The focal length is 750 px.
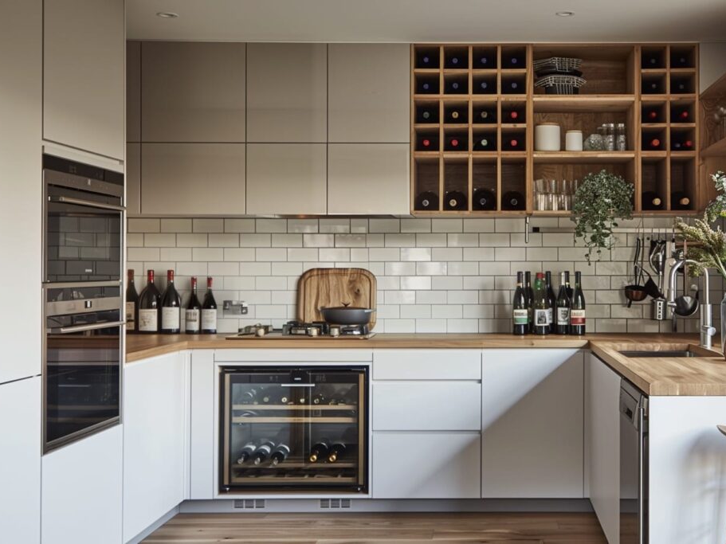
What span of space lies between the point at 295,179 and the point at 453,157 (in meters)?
0.88

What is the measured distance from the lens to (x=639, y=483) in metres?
2.48

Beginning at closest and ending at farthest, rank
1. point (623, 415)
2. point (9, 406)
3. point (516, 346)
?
1. point (9, 406)
2. point (623, 415)
3. point (516, 346)

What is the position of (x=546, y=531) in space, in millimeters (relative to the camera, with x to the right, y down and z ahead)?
(894, 1267, 3666)

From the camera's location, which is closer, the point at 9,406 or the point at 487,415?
the point at 9,406

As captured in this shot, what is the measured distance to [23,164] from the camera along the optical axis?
2452 mm

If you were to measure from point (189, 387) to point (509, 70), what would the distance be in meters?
2.44

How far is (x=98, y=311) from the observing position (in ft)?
9.65

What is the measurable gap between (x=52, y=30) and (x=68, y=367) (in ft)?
3.89

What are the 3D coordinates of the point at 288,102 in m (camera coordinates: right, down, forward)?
(-0.41, -0.94, 4.17)

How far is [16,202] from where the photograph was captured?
2407 millimetres

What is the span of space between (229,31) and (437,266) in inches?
69.6

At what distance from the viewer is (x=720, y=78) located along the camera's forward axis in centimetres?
370

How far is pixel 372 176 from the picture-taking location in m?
4.14

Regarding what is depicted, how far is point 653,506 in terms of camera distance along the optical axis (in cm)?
237

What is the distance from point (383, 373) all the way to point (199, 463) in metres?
1.06

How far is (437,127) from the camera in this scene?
418cm

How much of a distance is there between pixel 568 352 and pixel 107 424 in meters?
2.26

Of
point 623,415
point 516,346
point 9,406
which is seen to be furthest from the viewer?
point 516,346

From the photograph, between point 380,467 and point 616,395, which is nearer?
point 616,395

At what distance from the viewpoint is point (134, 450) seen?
10.8 feet

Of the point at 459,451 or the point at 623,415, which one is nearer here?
the point at 623,415

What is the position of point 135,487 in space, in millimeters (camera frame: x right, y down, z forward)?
(-990, 942, 3298)
